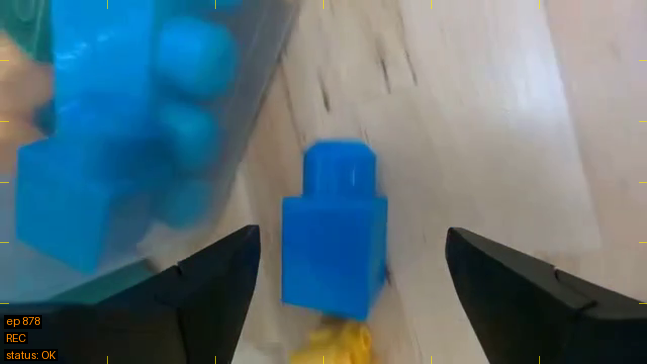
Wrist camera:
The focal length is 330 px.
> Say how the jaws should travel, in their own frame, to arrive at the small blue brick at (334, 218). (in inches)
0.3 in to the left, 0.2 in up and 0.2 in forward
